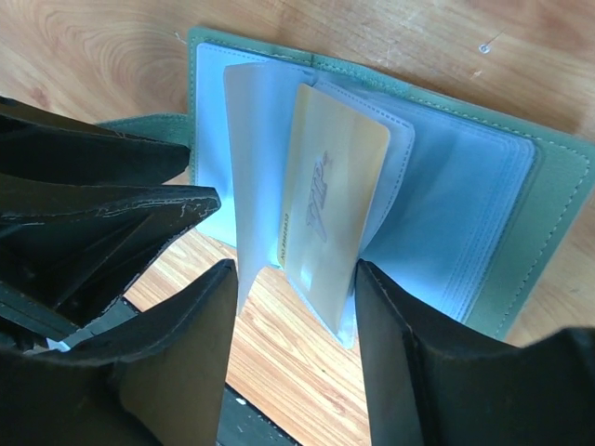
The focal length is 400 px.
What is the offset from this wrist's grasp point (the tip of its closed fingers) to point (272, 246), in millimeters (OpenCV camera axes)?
(-5, -6, 43)

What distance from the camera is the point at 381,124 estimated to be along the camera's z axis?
12.3 cm

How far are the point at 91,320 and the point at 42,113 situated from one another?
0.276 feet

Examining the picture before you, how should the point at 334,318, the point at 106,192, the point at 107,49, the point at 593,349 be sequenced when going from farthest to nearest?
the point at 107,49
the point at 334,318
the point at 106,192
the point at 593,349

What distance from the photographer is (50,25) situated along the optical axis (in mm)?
213

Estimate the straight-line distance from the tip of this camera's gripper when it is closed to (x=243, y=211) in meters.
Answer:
0.034

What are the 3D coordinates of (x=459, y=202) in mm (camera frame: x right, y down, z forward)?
(60, -8, 147)

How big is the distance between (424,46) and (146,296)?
240mm

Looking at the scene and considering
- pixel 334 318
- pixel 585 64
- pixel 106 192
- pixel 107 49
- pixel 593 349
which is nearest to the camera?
pixel 593 349

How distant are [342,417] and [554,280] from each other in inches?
5.77

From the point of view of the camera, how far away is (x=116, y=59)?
0.200 meters

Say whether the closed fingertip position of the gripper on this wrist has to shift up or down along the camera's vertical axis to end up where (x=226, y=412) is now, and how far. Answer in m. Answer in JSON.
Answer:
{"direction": "down", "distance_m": 0.122}

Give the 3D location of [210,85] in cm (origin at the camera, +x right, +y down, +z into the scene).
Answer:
(-3.9, -6.2, 17.9)

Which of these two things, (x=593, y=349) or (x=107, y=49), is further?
(x=107, y=49)

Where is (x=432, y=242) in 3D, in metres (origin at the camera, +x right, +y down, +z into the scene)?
(0.054, 0.008, 0.159)

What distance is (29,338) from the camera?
0.481 ft

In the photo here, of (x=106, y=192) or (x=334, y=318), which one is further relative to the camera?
(x=334, y=318)

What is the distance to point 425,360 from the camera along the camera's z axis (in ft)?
0.210

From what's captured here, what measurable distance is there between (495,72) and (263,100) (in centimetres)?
8.1

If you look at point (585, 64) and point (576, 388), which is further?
point (585, 64)

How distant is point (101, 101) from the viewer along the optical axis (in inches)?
8.64

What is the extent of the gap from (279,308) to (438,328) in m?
0.146

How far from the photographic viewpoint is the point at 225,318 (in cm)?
12.1

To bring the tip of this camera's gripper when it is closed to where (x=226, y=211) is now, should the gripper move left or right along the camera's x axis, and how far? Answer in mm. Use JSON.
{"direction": "left", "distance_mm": 30}

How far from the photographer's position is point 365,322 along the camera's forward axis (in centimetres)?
11.7

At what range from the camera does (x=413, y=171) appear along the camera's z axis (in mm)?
150

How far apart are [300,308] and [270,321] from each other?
0.086 ft
